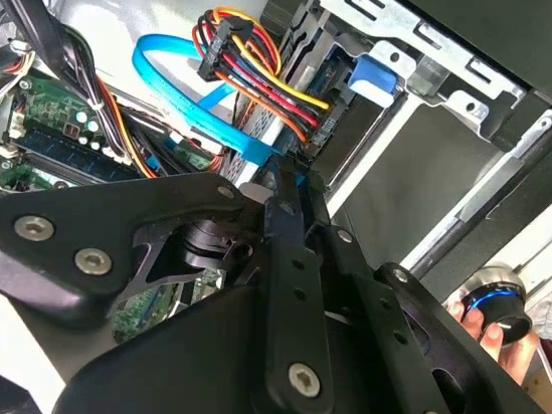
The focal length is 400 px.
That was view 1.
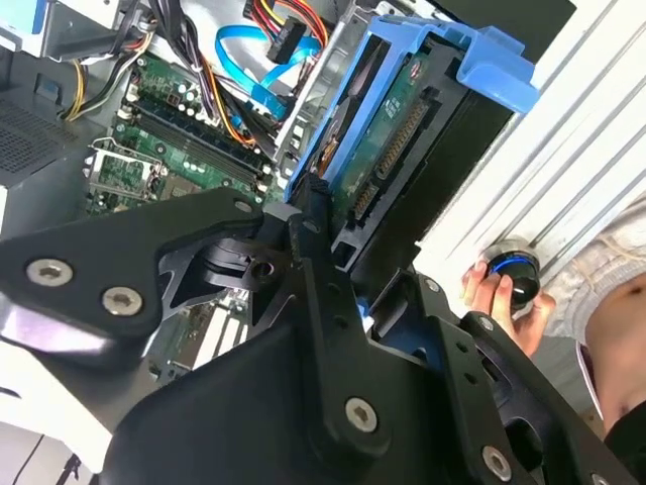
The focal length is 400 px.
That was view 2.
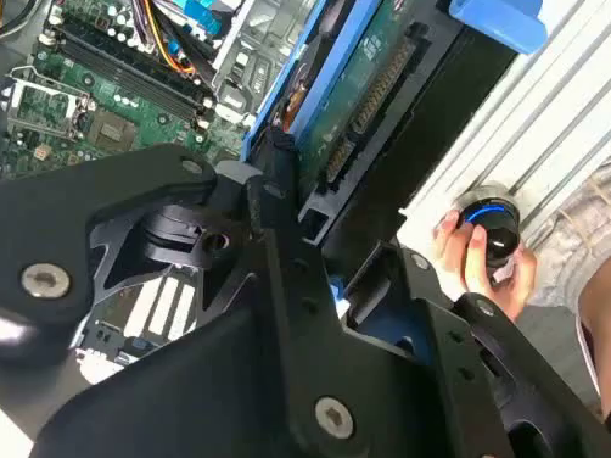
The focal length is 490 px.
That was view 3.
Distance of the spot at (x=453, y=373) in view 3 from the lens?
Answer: About 8.4cm
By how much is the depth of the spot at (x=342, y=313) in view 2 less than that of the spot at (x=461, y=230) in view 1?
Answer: 8.1cm
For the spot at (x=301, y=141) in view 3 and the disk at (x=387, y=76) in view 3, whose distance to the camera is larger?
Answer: The spot at (x=301, y=141) in view 3
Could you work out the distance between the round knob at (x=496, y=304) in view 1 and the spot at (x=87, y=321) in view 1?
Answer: About 41.0cm
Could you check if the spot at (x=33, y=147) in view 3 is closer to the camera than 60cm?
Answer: Yes
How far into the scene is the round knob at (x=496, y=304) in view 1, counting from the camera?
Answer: About 38.7cm
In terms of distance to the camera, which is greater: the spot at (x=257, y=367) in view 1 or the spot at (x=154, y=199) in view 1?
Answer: The spot at (x=154, y=199) in view 1
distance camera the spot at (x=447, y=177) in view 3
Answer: About 50.8cm
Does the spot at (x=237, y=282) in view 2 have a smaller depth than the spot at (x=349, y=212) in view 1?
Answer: Yes
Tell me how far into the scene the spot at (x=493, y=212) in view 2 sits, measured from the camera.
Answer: About 46.2cm
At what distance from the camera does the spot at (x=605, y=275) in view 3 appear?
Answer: About 73.2cm
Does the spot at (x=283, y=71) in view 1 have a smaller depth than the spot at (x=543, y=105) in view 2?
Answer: Yes
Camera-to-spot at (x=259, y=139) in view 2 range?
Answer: About 34.0cm
